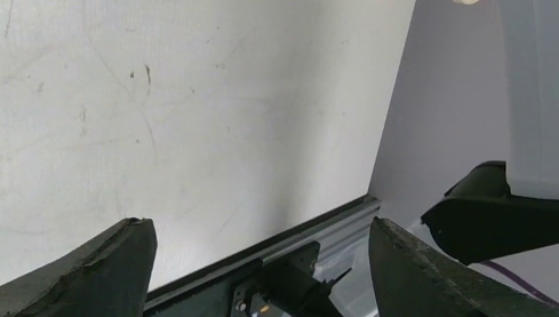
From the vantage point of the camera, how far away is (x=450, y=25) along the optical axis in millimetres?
786

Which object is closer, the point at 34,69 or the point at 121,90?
the point at 34,69

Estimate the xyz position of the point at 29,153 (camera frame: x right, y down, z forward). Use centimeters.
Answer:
(-18.5, -0.3, 35.9)

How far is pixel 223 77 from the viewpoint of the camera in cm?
49.1

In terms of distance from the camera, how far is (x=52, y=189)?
384 millimetres

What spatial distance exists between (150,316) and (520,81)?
0.42 meters

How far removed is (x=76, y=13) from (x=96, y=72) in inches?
1.88

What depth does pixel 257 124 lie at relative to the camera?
0.56 m

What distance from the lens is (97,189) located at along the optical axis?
0.42 metres

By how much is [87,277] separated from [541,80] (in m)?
0.35

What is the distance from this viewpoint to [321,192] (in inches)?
29.06

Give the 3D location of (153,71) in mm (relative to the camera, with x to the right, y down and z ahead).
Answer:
(-108, -74, 423)

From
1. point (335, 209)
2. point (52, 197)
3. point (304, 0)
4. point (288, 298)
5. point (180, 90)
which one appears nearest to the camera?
point (52, 197)

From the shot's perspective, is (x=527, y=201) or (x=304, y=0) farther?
(x=304, y=0)

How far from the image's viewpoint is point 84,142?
394 mm

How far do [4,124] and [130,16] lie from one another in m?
0.12

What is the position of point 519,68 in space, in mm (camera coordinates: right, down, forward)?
(173, -65, 363)

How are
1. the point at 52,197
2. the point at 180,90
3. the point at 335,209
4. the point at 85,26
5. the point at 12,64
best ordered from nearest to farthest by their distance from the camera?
the point at 12,64 < the point at 85,26 < the point at 52,197 < the point at 180,90 < the point at 335,209

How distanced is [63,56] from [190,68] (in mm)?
124

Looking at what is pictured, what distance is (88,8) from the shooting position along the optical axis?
0.36m

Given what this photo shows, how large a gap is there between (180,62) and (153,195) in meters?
0.13

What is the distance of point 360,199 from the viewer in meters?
0.90
